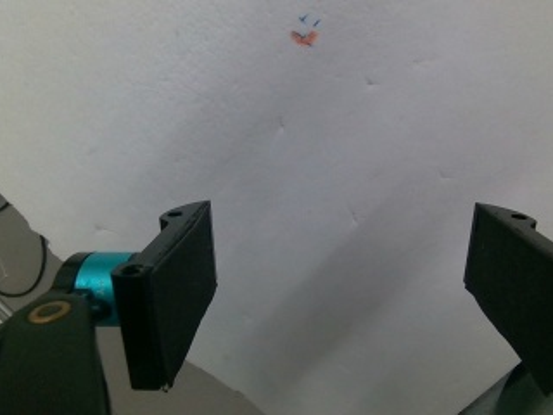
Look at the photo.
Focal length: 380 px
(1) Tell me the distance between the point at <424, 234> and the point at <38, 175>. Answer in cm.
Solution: about 15.9 cm
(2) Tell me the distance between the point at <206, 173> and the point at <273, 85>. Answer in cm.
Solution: about 4.3 cm
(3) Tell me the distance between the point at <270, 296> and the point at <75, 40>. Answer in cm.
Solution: about 12.8 cm
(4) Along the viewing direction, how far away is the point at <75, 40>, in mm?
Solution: about 154 mm
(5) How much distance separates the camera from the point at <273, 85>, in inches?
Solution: about 5.5 in
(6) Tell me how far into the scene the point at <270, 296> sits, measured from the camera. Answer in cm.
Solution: about 15.0 cm
